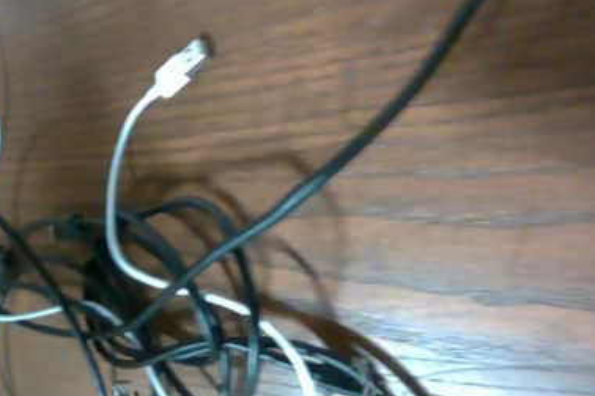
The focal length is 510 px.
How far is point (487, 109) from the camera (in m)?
0.16
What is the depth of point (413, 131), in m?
0.18
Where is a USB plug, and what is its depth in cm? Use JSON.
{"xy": [191, 60], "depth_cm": 21.5}
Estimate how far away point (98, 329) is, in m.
0.26
